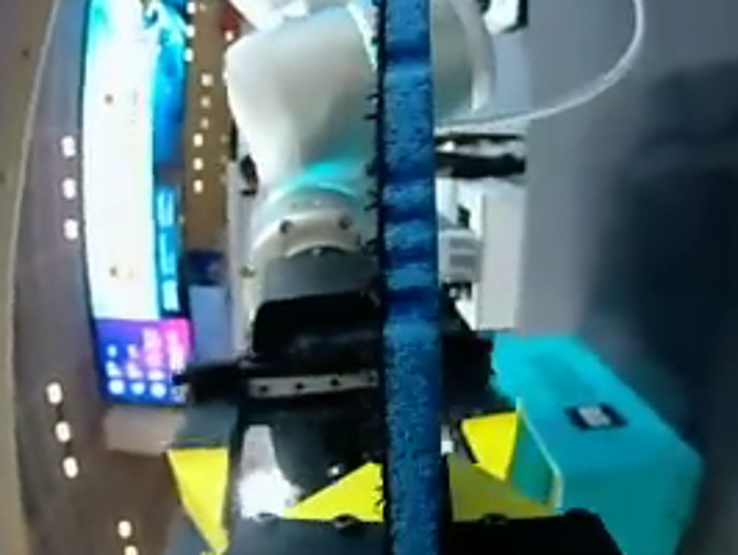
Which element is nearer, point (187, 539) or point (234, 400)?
point (234, 400)

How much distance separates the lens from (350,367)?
0.243 metres

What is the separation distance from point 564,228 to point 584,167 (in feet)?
0.383

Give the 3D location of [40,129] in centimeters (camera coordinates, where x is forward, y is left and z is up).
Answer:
(580.2, 378.7, 159.8)

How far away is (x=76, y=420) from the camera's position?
673.2cm

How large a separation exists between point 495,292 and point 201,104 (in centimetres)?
502.5

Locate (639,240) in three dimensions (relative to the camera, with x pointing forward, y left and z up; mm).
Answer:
(600, -298, 38)

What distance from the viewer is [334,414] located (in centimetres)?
26.4

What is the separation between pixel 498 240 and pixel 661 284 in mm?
2203

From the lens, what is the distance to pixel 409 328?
2.87 inches

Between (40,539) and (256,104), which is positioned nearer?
(256,104)

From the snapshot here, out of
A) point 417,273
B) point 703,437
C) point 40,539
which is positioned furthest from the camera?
point 40,539

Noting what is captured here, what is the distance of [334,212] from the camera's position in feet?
1.095

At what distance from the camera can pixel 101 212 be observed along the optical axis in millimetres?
6783

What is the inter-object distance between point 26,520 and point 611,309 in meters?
7.093

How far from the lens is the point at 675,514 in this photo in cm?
46.5

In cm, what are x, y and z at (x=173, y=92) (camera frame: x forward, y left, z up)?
(643.6, 234.5, 212.7)

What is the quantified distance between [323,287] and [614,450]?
1.177 ft

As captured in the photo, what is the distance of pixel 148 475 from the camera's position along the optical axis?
24.568ft

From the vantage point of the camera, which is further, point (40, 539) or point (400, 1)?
point (40, 539)

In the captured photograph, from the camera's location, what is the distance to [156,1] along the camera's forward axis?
6027 millimetres

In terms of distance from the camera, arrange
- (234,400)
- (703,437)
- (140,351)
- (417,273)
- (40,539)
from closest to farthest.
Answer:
(417,273)
(234,400)
(703,437)
(40,539)
(140,351)

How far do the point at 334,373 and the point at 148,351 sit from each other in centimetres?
765.3
